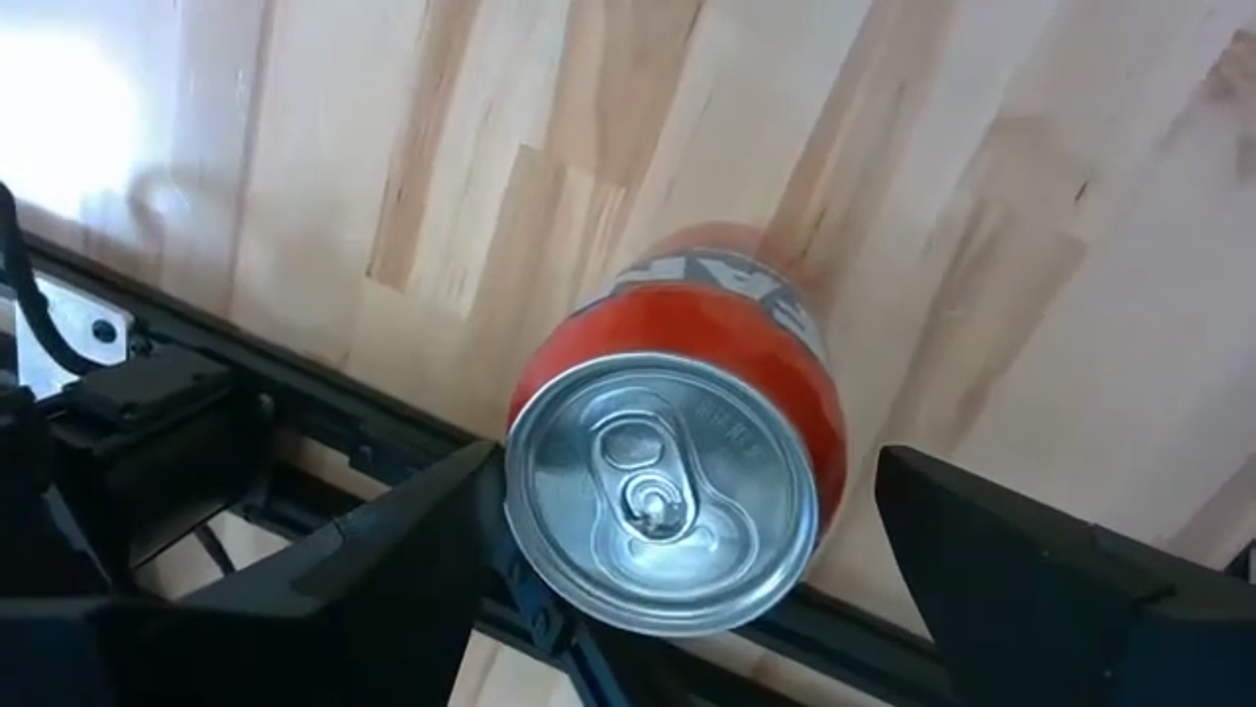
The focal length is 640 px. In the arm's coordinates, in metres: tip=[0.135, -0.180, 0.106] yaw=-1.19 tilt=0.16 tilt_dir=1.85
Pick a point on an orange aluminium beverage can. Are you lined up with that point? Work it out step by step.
Orange aluminium beverage can: at (676, 482)
Where the gripper would land: (692, 470)
Error right in the picture ≈ -0.003 m
Error up in the picture ≈ -0.001 m
Picture right, in the arm's axes = (cos(yaw), sin(yaw)) = (cos(-1.19), sin(-1.19)) = (0.372, -0.928)
Picture up, in the arm's axes = (-sin(yaw), cos(yaw)) = (0.928, 0.372)
Move = error right × picture right + error up × picture up = -0.003 × (0.372, -0.928) + (-0.001) × (0.928, 0.372) = (-0.002, 0.002) m
Target = tip + move = (0.135, -0.180) + (-0.002, 0.002) = (0.133, -0.178) m
Length of the move = √((-0.002)² + 0.002²) = 0.003 m
Lined up (within 0.02 m)? 0.003 < 0.02, so yes
